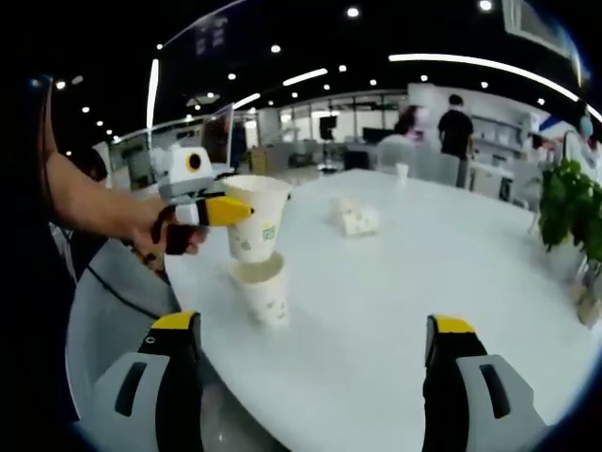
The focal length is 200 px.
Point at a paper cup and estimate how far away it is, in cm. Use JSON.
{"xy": [251, 237], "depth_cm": 19.1}
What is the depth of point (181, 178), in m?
0.207
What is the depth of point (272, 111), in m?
4.929
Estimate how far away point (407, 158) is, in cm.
125.9
